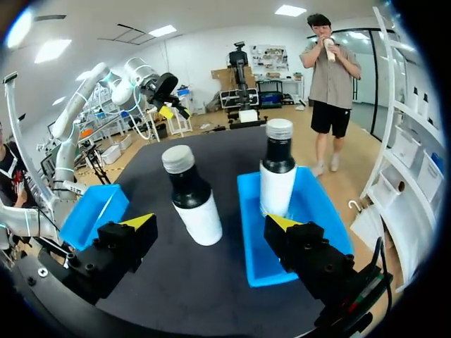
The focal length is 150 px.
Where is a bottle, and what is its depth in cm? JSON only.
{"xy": [193, 201], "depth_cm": 20.0}
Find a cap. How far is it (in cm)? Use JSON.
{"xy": [177, 158], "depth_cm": 17.2}
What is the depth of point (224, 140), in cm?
64.0
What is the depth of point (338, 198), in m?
1.059
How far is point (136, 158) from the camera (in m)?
0.653
